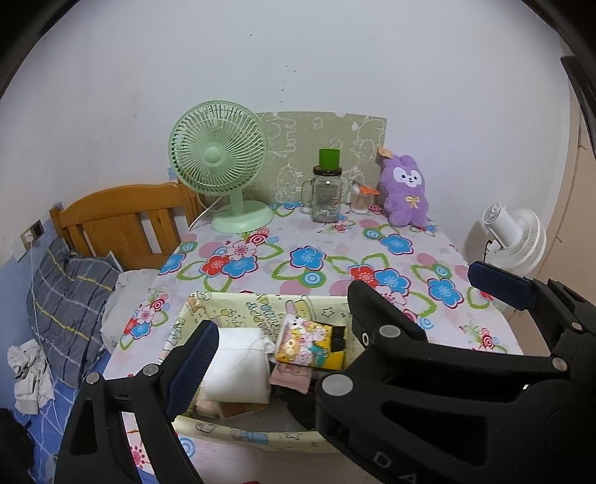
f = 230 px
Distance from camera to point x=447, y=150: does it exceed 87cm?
no
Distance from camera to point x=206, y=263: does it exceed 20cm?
yes
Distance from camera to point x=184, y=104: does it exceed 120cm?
no
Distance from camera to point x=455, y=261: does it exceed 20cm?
yes
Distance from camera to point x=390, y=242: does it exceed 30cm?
yes
